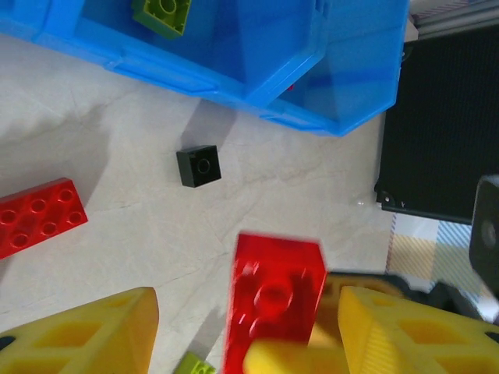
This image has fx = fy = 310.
Determine the left-right offset of the green brick near (162, 14) from the fingertips. (in centimeters) -> 5.8 cm to the left
Report the distance the black brick near (199, 165) lies ahead of the fingertips along the gripper's heading. (in centimeters) -> 18.1 cm
Should the hand be moved left or right to match up with the black brick near (199, 165)? -> left
Along the approach direction, how far is the green brick near (162, 14) past the fingertips, in centimeters? -> 17.7 cm
